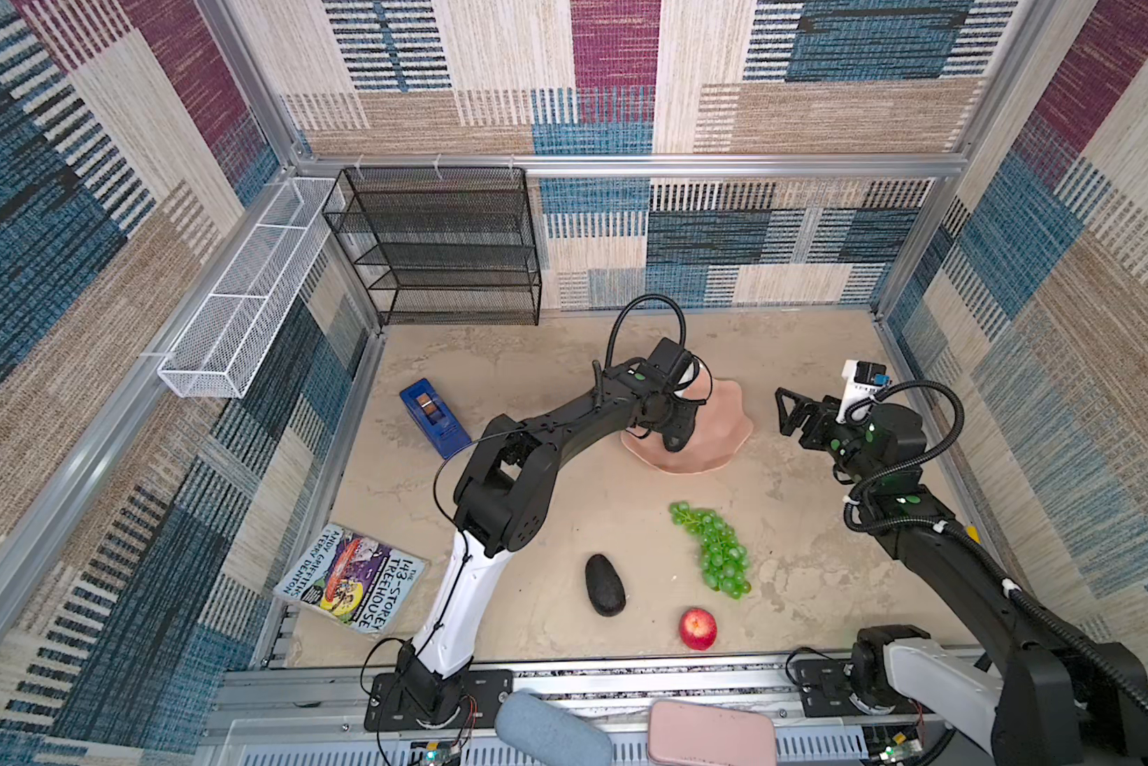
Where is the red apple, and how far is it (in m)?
(698, 627), 0.766 m
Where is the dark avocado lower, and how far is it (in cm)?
(605, 590), 79.7 cm
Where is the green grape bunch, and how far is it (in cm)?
(726, 564), 83.1 cm
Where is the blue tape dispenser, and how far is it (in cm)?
(421, 401), 99.5 cm
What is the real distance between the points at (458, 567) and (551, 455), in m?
0.178
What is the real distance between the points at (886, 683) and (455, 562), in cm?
54.3
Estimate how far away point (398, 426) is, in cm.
104.8
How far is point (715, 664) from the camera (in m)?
0.785
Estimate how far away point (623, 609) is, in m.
0.809
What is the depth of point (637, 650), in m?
0.793
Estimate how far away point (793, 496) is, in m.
0.964
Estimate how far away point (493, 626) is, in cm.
81.6
